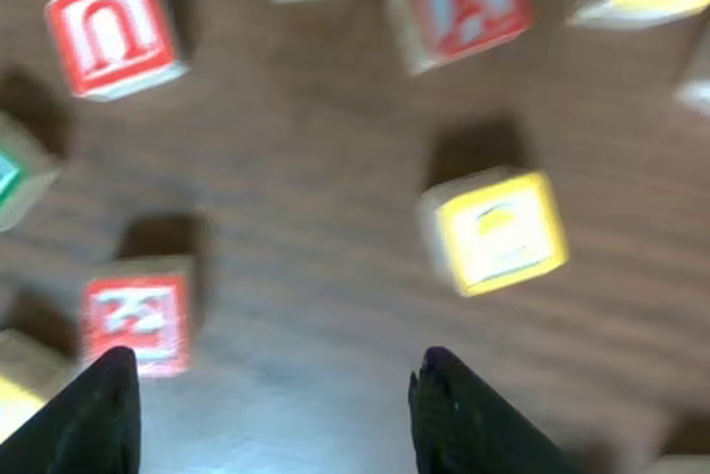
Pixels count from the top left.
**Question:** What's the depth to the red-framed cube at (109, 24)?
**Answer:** 184 mm

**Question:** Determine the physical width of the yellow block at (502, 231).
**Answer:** 34 mm

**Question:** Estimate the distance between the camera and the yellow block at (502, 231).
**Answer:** 186 mm

